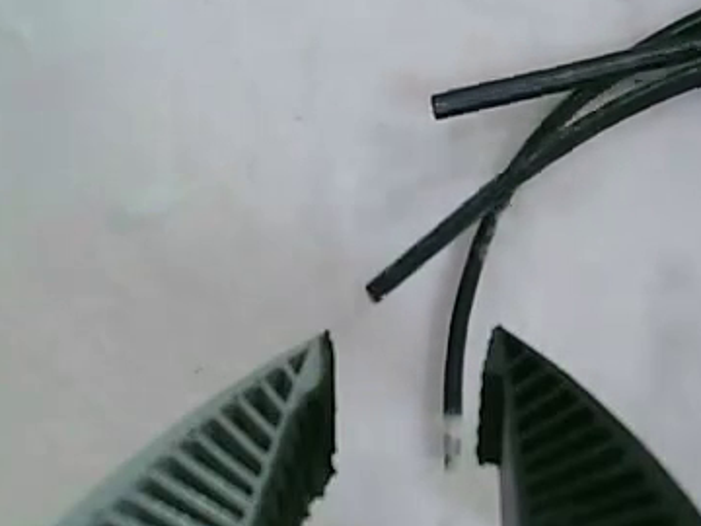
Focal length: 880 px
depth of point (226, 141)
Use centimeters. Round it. Roughly 19 centimeters.
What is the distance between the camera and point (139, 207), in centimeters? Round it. Roughly 19 centimeters.
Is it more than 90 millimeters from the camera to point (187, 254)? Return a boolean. True
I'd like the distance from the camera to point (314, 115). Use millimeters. Roughly 184 millimeters.
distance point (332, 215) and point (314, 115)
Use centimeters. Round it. Roughly 2 centimeters.
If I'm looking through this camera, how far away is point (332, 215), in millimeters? Roughly 181 millimeters.
